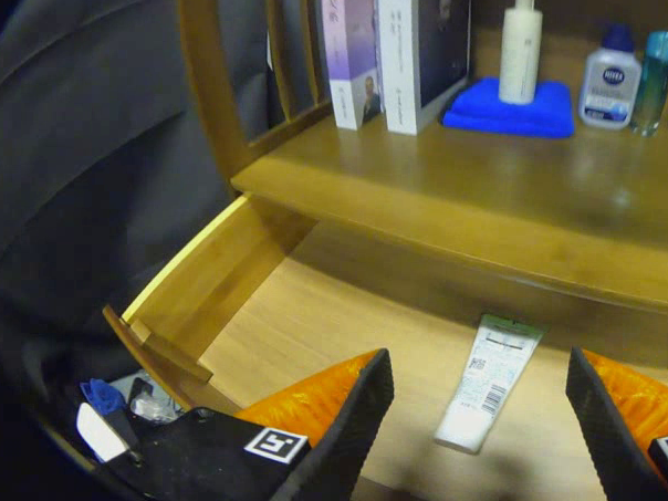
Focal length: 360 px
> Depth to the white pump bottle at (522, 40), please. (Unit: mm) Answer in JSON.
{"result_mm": 275}
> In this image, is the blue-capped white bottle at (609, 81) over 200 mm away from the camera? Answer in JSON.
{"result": true}
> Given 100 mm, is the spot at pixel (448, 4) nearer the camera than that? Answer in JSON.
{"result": false}
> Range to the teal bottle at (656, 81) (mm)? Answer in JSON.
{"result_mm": 209}
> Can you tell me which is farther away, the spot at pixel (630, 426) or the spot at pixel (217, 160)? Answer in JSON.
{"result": "spot at pixel (217, 160)"}
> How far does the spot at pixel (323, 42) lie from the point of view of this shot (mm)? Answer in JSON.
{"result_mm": 355}
